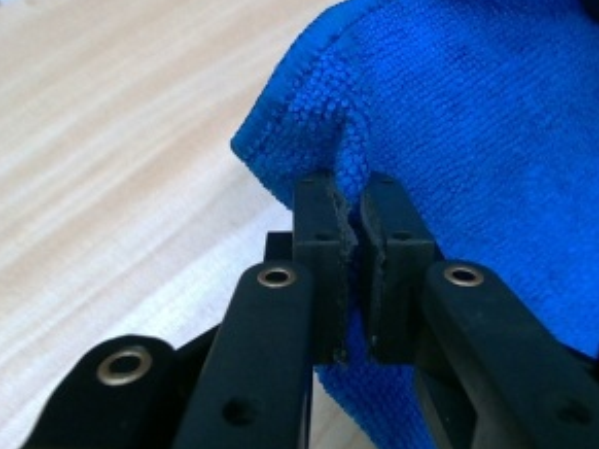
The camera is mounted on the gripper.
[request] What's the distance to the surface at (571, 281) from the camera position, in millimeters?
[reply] ~116mm
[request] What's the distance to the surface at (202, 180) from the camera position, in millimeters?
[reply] ~169mm
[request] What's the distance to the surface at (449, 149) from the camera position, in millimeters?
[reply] ~111mm
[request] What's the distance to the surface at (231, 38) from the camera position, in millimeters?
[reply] ~199mm
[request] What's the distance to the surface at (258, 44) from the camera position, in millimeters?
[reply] ~195mm
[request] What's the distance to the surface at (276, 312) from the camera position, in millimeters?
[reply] ~66mm
